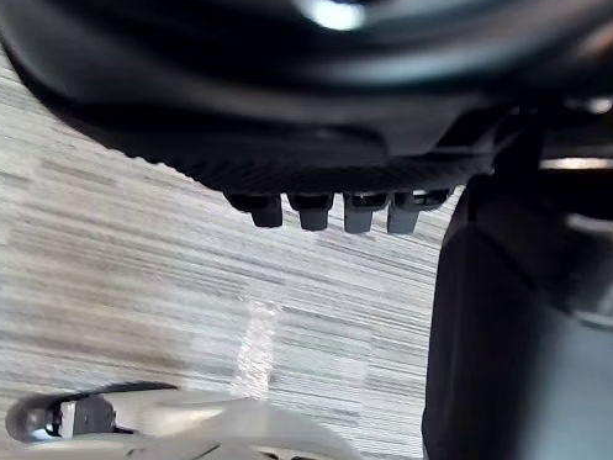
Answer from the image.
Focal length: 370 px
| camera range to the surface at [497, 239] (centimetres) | 4.5 |
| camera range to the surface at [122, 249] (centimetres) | 53.6 |
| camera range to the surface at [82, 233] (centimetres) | 52.9 |
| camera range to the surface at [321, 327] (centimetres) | 58.3 |
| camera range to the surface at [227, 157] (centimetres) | 6.4 |
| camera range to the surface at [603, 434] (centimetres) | 3.6 |
